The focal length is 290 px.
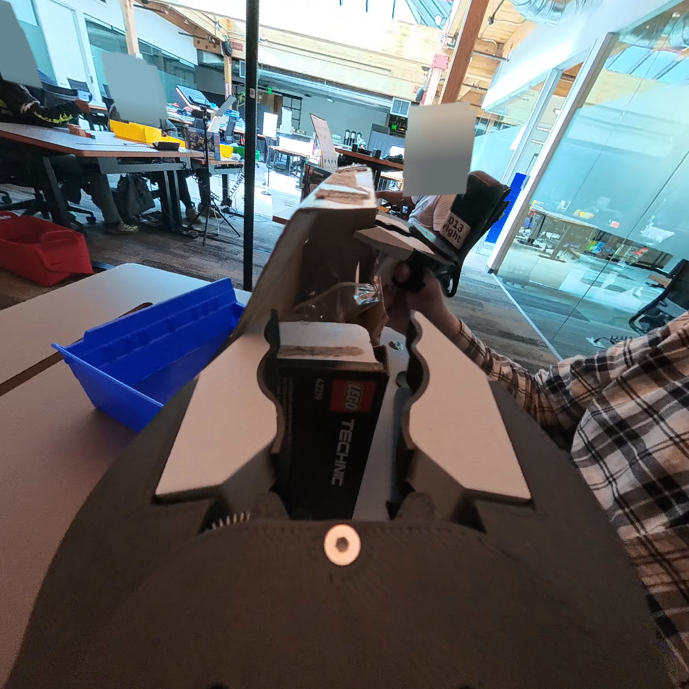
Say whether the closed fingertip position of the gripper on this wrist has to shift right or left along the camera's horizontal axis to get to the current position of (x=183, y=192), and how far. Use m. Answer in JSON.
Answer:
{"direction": "left", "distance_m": 1.715}

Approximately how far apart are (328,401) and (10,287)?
2.54m

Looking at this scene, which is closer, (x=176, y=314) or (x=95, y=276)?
(x=176, y=314)

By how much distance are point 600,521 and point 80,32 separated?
8063 mm

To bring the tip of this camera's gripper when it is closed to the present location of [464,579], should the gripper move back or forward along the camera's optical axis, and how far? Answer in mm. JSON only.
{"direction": "back", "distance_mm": 107}

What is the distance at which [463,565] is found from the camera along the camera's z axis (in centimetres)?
4.7

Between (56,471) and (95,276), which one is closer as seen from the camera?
(56,471)

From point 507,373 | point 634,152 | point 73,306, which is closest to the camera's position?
point 507,373

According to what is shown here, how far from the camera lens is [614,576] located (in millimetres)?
49

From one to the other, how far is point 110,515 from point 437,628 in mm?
62

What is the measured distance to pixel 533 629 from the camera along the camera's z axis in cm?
4.0

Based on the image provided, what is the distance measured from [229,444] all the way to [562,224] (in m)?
4.32

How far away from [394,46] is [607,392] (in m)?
6.99

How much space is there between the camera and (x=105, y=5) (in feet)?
15.62

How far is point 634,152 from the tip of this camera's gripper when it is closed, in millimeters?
3487

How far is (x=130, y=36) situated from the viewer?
4863mm

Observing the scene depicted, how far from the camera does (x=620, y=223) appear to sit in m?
2.30

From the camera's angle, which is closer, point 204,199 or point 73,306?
point 73,306

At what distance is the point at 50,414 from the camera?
35.9cm

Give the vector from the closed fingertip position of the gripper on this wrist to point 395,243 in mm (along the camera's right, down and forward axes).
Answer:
(49, -83, 128)

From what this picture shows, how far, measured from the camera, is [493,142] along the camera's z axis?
4893mm

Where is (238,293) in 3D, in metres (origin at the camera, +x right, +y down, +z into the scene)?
(-0.261, -0.126, 0.709)

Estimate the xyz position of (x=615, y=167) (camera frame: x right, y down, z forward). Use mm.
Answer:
(2297, -1497, 2449)

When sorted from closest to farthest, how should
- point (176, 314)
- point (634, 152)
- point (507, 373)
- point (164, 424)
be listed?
point (164, 424), point (176, 314), point (507, 373), point (634, 152)

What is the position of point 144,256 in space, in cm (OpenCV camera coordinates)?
(-164.3, -72.7, 237.4)

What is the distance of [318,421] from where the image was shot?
147mm

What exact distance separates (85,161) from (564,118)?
436.2 cm
